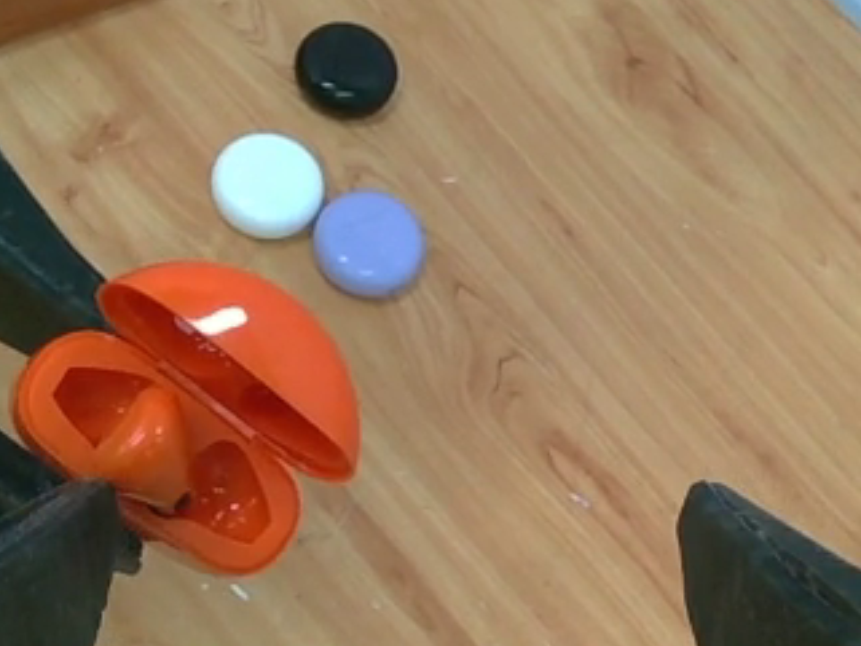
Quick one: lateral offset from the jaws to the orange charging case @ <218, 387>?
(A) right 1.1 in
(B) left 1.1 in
B
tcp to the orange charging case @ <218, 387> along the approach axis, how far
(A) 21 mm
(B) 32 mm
A
